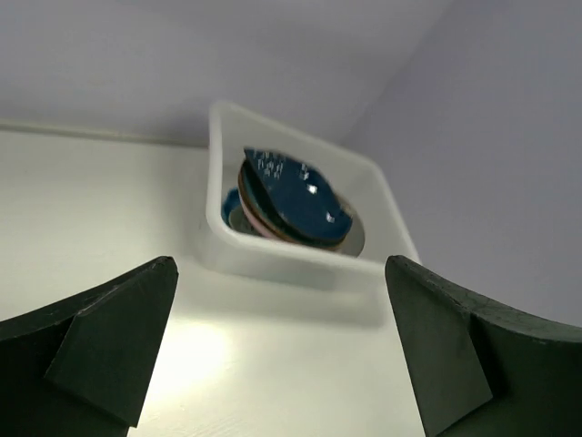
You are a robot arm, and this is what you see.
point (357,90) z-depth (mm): 816
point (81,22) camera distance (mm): 468
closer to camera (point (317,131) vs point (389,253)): point (389,253)
